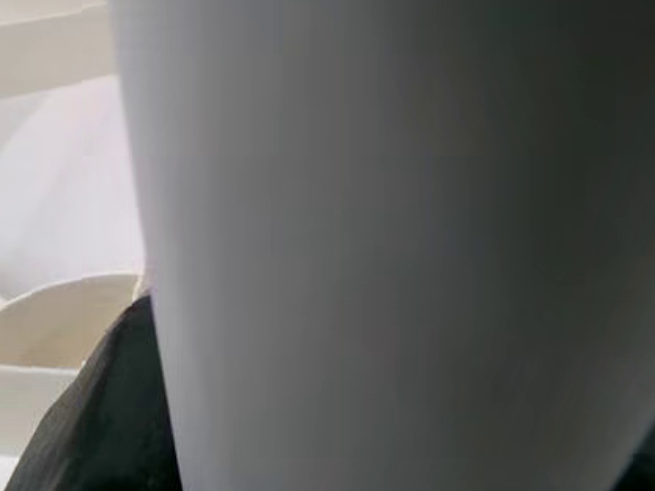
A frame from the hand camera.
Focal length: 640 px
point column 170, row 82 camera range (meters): 0.048
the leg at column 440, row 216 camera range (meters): 0.046
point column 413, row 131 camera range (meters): 0.043
